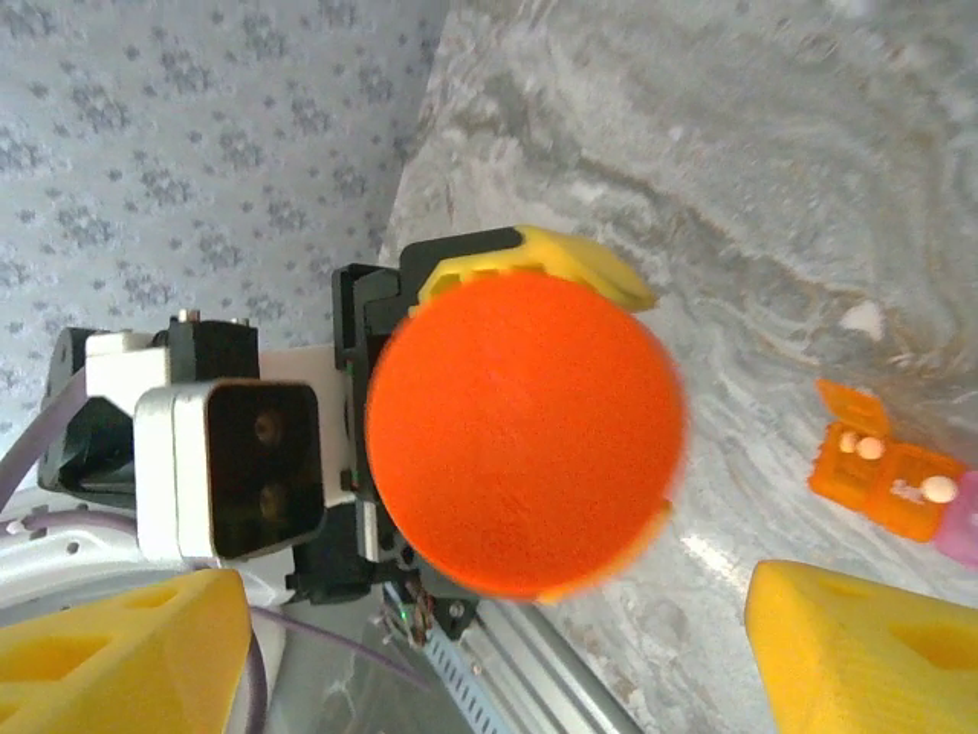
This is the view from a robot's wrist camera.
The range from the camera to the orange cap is 8 centimeters.
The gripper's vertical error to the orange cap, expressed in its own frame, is 3 centimeters up.
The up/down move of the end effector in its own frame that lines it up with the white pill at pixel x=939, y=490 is 8 centimeters down.
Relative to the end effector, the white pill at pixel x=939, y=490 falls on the right.
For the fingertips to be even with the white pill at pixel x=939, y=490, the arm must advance 14 centimeters.
